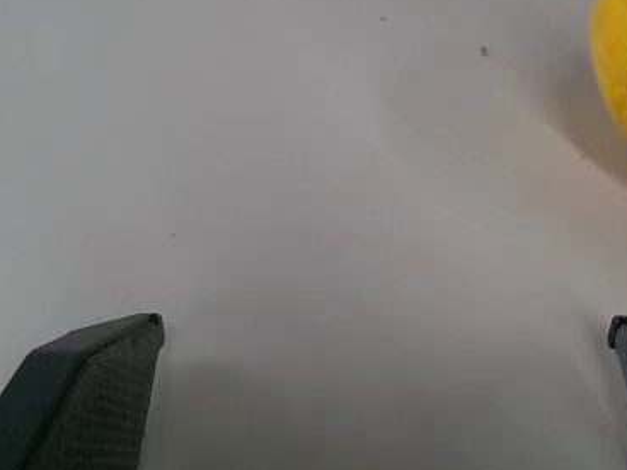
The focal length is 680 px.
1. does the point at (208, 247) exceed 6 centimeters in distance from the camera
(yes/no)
yes
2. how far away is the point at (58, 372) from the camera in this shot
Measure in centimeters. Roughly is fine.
7
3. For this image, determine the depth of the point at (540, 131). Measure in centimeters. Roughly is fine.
16
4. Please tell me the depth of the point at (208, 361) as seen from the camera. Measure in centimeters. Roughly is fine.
11
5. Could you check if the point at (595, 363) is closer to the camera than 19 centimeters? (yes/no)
yes
